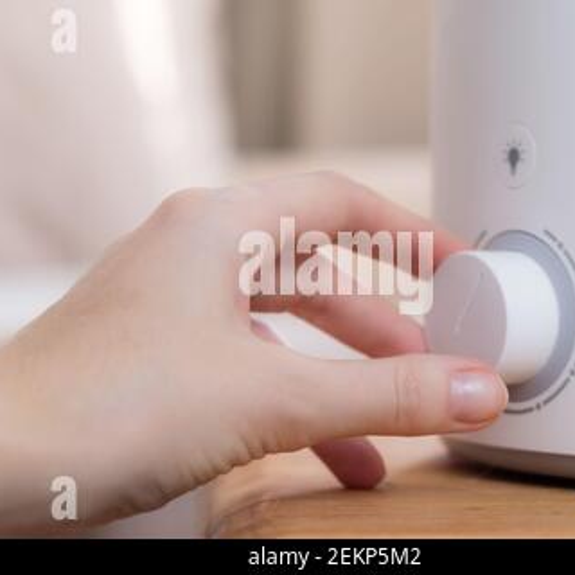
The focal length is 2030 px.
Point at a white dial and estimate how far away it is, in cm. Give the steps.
Pixel: (495, 311)
Edges: (435, 275), (552, 349)
Apparent span = √((552 - 435)² + (349 - 275)²) = 138 px
True span ≈ 3.6 cm
Distance = focal length · true span / apparent span = 2030 · 3.6 / 138 = 53.0 cm
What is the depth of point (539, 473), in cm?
54.5
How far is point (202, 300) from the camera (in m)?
0.492
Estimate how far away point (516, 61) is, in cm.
54.4
